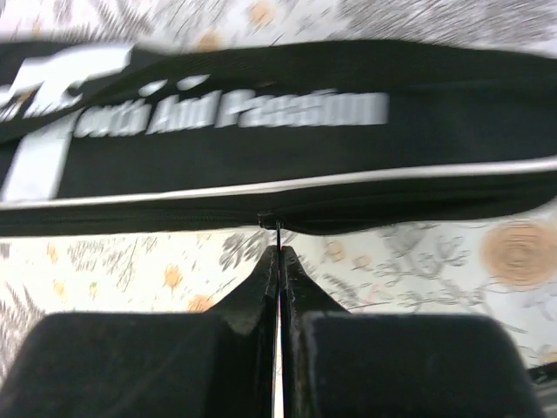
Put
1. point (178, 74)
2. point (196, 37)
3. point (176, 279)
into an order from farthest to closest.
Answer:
point (176, 279) > point (196, 37) > point (178, 74)

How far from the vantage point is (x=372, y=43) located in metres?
0.200

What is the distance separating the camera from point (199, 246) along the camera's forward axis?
0.263 meters

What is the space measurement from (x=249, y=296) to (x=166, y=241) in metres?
0.201

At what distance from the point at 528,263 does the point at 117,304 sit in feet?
1.011

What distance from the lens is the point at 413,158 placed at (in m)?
0.156

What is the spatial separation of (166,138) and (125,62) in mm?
61

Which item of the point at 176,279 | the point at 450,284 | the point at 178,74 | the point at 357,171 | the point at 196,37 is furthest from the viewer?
the point at 176,279

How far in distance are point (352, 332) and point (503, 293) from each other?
20.9cm

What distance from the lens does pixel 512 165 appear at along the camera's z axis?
15.7 cm

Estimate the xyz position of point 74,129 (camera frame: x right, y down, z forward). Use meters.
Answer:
(-0.108, -0.043, 0.175)

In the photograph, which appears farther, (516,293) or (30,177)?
(516,293)

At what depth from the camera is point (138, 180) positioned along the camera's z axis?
15.8 centimetres

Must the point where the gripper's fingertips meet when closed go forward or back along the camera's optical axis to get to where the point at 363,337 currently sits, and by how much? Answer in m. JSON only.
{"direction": "back", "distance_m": 0.117}

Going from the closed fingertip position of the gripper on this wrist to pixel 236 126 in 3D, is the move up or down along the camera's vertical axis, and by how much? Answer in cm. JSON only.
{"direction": "up", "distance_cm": 6.1}

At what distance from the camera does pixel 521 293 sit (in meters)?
0.195

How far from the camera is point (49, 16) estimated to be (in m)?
0.287

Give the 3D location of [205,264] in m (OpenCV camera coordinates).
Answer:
(-0.059, 0.040, 0.263)

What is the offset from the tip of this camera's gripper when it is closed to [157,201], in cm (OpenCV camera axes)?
(-5.4, -2.4, 0.4)

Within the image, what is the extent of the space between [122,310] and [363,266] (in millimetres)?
213

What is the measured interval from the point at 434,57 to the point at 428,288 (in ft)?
0.447

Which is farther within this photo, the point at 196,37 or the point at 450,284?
the point at 196,37

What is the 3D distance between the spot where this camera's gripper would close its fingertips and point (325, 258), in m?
0.088

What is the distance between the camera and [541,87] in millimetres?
173

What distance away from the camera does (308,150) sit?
0.518 ft

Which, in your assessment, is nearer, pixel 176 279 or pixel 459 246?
pixel 459 246

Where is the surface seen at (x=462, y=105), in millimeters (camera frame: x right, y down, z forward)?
(91, -54, 170)
